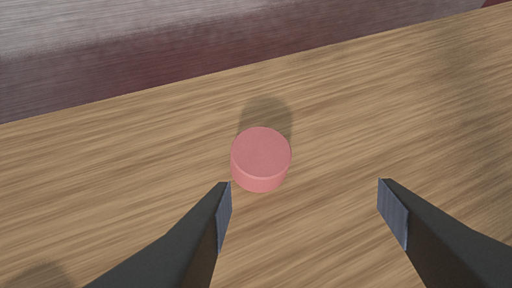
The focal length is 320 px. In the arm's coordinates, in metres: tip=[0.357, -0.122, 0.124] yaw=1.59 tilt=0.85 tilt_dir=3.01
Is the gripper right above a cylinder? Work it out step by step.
Cylinder: pixel (259, 158)
Where the gripper would land if lowered straight down: (277, 246)
Gap right in the picture ≈ -0.014 m
Gap up in the picture ≈ 0.052 m
Picture right, in the arm's axes = (cos(yaw), sin(yaw)) = (cos(1.59), sin(1.59)) = (-0.019, 1.000)
Picture up, in the arm's axes = (-sin(yaw), cos(yaw)) = (-1.000, -0.019)
Move = gap right · picture right + gap up · picture up = -0.014 · (-0.019, 1.000) + 0.052 · (-1.000, -0.019) = (-0.052, -0.015) m
Target = tip + move = (0.357, -0.122) + (-0.052, -0.015) = (0.305, -0.137) m
Distance to move = √((-0.052)² + (-0.015)²) = 0.054 m
Lined up (within 0.02 m)? 0.054 ≥ 0.02, so no
